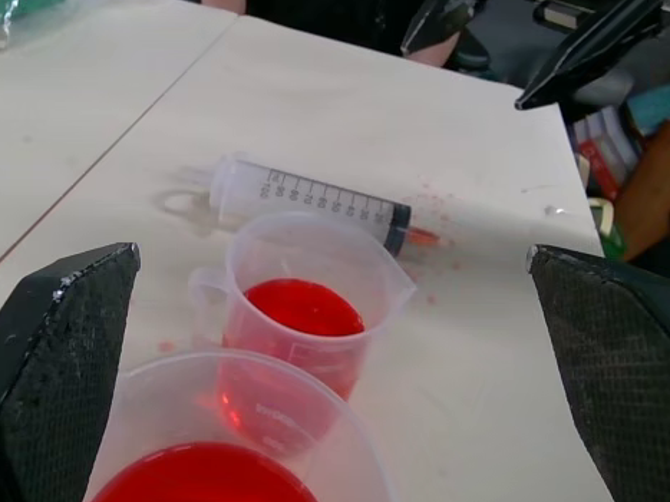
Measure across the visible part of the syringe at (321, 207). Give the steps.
Physical size ~ 13.4 cm
Endpoints: (211, 185), (409, 225)
Apparent size = sqrt((409 - 211)**2 + (225 - 185)**2) = 202 px
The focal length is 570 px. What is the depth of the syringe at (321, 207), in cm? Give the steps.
Distance from the camera = focal length * physical size / apparent size = 570 * 13.4 / 202 = 37.8 cm
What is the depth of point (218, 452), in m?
0.20
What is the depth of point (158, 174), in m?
0.41
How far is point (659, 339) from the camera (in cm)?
6.7
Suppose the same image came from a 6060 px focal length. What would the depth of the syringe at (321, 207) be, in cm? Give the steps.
Distance from the camera = focal length * physical size / apparent size = 6060 * 13.4 / 202 = 402.0 cm
